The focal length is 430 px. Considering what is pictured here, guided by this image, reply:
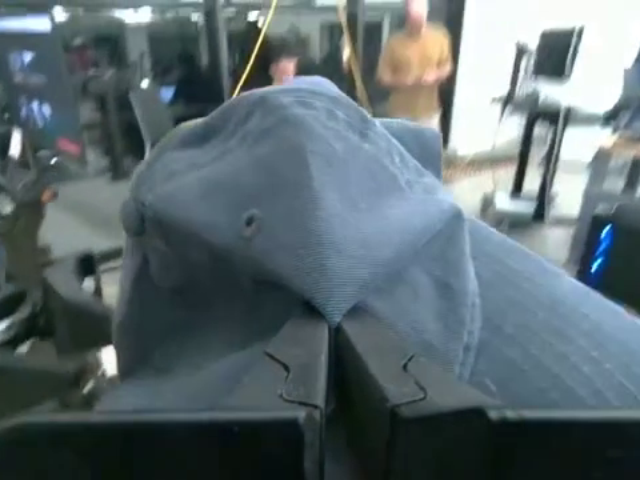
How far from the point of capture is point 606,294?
2.662m

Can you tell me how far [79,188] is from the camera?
142.6cm

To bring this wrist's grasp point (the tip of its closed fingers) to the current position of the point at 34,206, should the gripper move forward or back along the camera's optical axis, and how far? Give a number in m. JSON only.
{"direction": "forward", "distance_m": 0.416}

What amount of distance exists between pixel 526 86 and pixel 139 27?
3.083 meters

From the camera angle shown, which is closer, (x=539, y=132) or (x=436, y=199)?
(x=436, y=199)

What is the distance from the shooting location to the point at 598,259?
8.822ft

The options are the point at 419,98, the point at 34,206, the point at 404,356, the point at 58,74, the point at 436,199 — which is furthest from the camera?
the point at 419,98

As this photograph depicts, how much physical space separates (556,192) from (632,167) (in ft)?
2.198

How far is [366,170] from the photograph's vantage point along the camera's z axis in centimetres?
11.9

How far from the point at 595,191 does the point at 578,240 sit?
1.095 feet

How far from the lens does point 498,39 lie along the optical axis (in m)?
4.300

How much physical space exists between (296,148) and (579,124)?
360.2cm

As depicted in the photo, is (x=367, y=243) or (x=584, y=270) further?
(x=584, y=270)

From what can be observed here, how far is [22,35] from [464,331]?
126.9 centimetres

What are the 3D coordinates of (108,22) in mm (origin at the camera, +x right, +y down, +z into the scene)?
(-1711, -1766, 3365)

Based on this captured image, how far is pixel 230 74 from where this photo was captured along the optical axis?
3732 mm

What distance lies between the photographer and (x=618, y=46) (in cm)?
401.8

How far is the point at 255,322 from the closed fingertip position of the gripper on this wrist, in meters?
0.020

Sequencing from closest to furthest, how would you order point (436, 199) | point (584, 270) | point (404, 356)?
point (404, 356), point (436, 199), point (584, 270)

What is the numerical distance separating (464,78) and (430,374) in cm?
493.8

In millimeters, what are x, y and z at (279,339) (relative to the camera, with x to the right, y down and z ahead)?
(-8, 18, 80)

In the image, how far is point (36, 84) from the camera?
1024 millimetres

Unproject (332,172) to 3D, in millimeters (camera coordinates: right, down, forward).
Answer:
(3, -17, 112)

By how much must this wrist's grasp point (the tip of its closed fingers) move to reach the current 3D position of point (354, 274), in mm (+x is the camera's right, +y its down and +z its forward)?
(5, -11, -10)

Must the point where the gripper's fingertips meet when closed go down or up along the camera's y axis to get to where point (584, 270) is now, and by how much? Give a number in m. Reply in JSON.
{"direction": "down", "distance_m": 0.167}

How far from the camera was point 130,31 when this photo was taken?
3.461m

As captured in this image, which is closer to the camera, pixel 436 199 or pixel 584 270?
pixel 436 199
